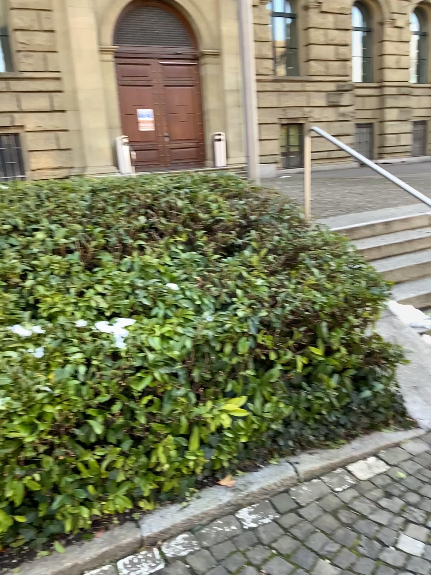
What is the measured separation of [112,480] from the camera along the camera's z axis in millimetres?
2121

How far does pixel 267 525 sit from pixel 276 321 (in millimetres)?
954

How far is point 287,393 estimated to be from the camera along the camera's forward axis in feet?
8.49

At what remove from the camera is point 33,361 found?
2.05 m

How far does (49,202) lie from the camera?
297 cm

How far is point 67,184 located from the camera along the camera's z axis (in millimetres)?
3322

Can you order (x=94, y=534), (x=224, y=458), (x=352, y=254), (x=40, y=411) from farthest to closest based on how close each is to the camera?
(x=352, y=254) > (x=224, y=458) > (x=94, y=534) > (x=40, y=411)

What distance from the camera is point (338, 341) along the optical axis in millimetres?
2555

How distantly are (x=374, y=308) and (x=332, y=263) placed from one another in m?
0.36

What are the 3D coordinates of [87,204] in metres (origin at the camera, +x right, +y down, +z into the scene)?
(-0.81, -0.49, 3.03)

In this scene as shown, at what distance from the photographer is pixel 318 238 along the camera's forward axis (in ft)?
10.2

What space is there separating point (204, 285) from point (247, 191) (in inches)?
50.9

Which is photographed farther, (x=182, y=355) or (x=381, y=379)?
(x=381, y=379)

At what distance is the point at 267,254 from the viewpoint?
290cm

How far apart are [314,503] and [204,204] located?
195 cm

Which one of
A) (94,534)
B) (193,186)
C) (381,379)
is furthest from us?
(193,186)

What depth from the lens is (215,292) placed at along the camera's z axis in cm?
253

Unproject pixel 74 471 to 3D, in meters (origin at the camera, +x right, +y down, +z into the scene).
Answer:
(-0.61, 0.82, 2.06)

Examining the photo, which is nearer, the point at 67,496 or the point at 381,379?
the point at 67,496

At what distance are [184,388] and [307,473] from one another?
82cm

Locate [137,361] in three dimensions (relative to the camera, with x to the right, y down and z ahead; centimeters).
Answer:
(-36, 38, 223)

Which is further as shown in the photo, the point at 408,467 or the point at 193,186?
the point at 193,186

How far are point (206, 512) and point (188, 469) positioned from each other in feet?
0.68
